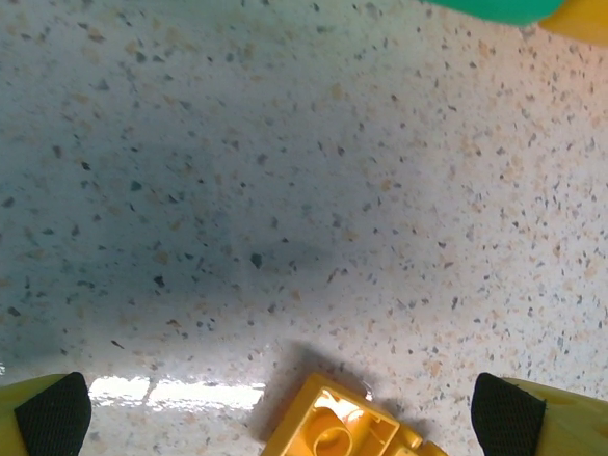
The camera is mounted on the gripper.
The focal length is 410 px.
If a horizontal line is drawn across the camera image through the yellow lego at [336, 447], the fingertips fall above it.
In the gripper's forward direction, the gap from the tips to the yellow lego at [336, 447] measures 16 millimetres.
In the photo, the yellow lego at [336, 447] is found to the right of the gripper.
